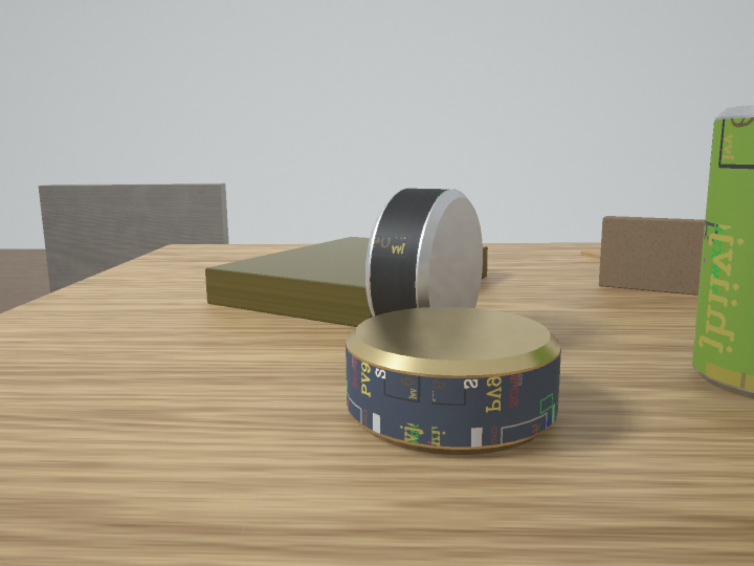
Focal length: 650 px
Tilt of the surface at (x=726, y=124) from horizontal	89°
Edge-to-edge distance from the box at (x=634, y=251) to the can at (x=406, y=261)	16 cm
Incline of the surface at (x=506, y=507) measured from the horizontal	0°
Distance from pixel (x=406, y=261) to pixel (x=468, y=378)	10 cm
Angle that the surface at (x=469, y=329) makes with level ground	0°
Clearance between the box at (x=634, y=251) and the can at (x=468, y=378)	24 cm
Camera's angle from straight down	78°
